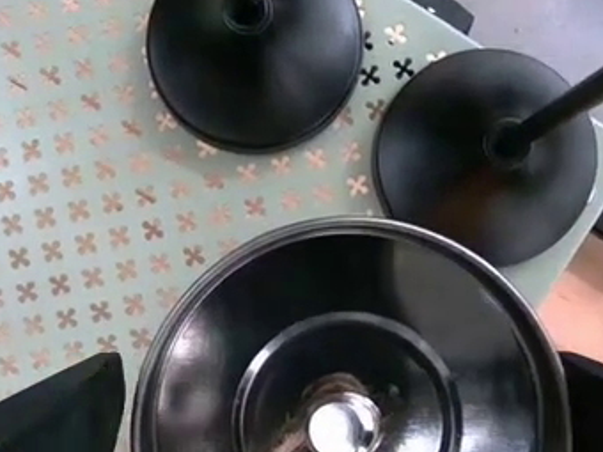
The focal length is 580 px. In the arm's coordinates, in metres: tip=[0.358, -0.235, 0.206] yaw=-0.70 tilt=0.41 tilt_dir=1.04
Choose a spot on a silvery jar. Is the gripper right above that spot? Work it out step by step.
Silvery jar: at (350, 415)
Where the gripper would land: (346, 373)
Error right in the picture ~ 0.000 m
Error up in the picture ~ -0.003 m
Picture right, in the arm's axes = (cos(yaw), sin(yaw)) = (cos(-0.70), sin(-0.70)) = (0.765, -0.644)
Picture up, in the arm's axes = (-sin(yaw), cos(yaw)) = (0.644, 0.765)
Move = error right * picture right + error up * picture up = 0.000 * (0.765, -0.644) + (-0.003) * (0.644, 0.765) = (-0.002, -0.002) m
Target = tip + move = (0.358, -0.235) + (-0.002, -0.002) = (0.356, -0.237) m
Length of the move = sqrt((-0.002)**2 + (-0.002)**2) = 0.003 m
Lined up (within 0.02 m)? 0.003 < 0.02, so yes
